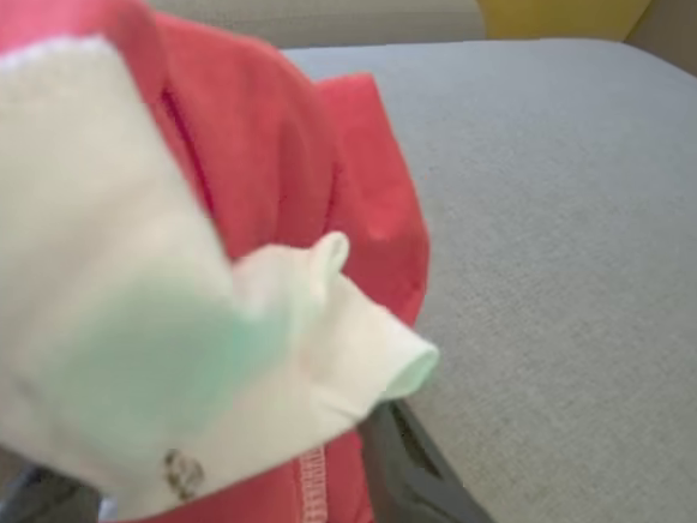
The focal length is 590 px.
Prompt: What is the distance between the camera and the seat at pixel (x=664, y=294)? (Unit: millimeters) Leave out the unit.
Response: 324

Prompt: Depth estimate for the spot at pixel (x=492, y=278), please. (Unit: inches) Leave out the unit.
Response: 11.3

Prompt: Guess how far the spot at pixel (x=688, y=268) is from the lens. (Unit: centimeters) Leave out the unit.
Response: 34.7

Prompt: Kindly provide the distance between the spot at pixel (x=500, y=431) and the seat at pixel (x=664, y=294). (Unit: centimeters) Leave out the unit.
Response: 14.6

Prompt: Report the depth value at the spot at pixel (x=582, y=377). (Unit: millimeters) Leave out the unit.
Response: 260

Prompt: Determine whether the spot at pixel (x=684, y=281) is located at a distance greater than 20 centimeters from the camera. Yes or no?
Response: Yes.

